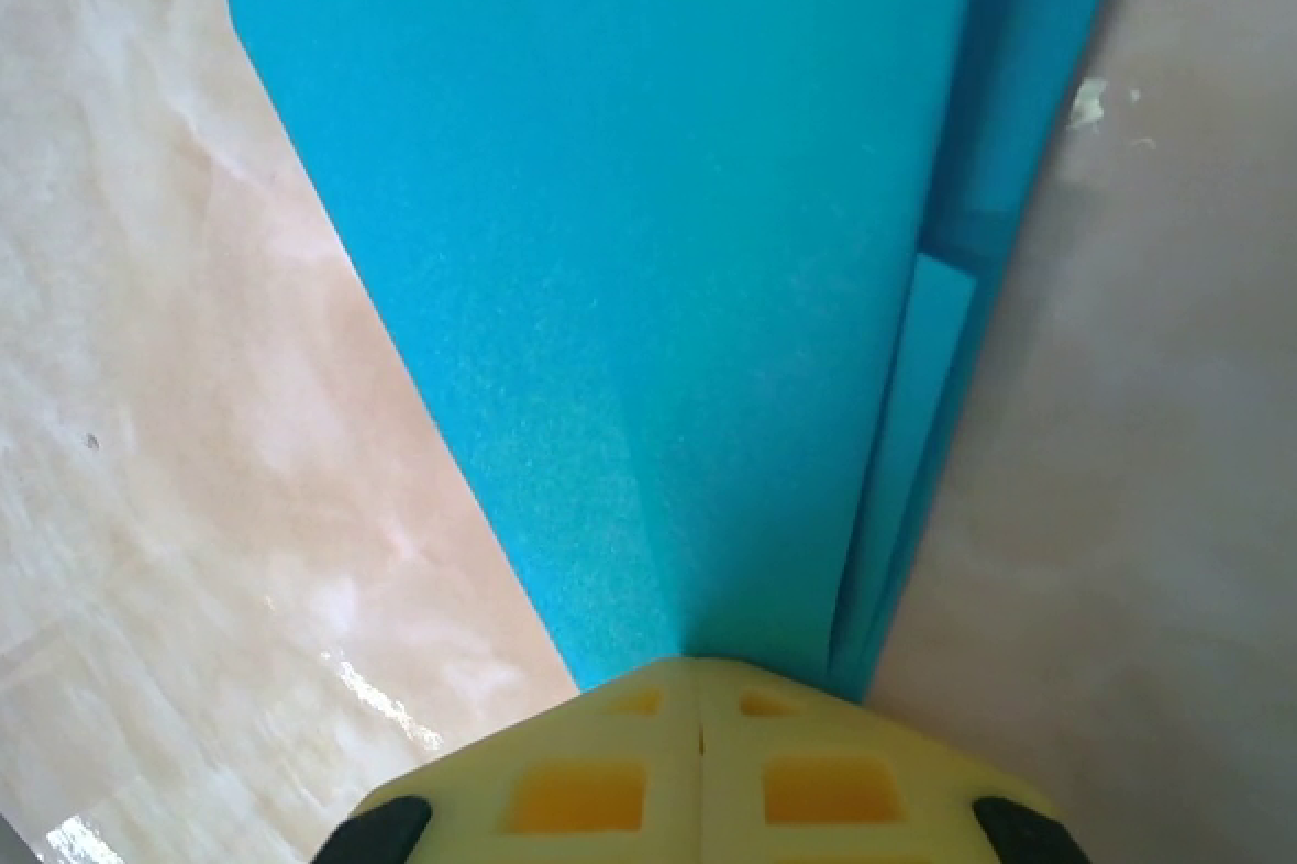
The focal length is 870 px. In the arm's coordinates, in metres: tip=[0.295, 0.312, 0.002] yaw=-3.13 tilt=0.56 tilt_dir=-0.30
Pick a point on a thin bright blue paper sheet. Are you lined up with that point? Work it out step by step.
Thin bright blue paper sheet: pixel (623, 97)
Where the gripper would land: (709, 702)
Gap right in the picture ≈ -0.003 m
Gap up in the picture ≈ 0.062 m
Picture right, in the arm's axes = (cos(yaw), sin(yaw)) = (cos(-3.13), sin(-3.13)) = (-1.000, -0.012)
Picture up, in the arm's axes = (-sin(yaw), cos(yaw)) = (0.012, -1.000)
Move = gap right × picture right + gap up × picture up = -0.003 × (-1.000, -0.012) + 0.062 × (0.012, -1.000) = (0.004, -0.062) m
New position = tip + move = (0.295, 0.312) + (0.004, -0.062) = (0.299, 0.250) m
Length of the move = √(0.004² + (-0.062)²) = 0.062 m
Lined up (within 0.02 m)? 0.062 ≥ 0.02, so no
